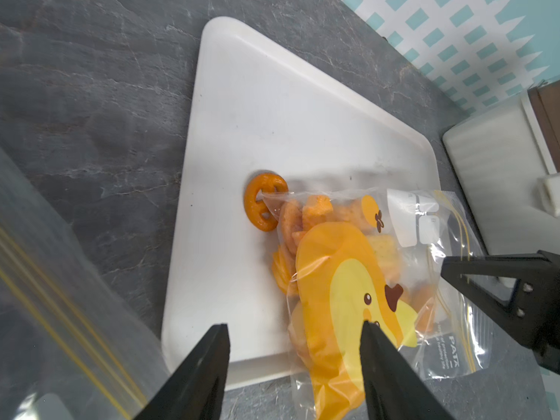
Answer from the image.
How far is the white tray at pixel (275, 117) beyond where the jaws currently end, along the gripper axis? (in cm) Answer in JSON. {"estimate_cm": 18.1}
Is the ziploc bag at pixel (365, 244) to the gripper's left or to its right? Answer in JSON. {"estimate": "right"}
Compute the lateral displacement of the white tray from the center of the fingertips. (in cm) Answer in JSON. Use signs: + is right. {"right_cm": -1.6}
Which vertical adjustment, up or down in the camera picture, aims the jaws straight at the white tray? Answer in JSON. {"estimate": "up"}
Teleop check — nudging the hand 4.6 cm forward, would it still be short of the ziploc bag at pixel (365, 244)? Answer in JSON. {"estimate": true}
